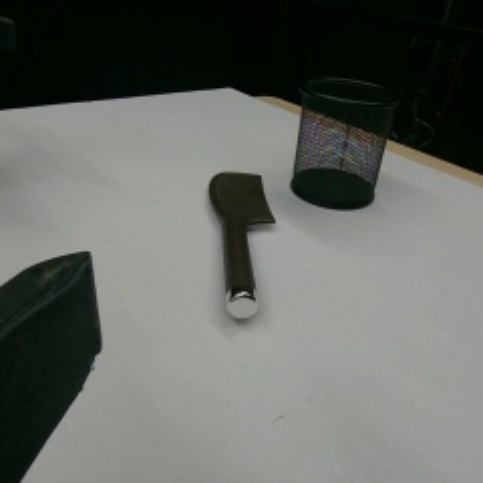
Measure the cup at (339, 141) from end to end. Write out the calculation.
True span ≈ 12.2 cm
Edges: (327, 205), (352, 79)
Span in pixels = sqrt((352 - 327)^2 + (205 - 79)^2) = 128 px
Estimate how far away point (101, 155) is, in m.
0.456
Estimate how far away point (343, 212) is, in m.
0.397
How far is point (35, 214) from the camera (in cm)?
34.6
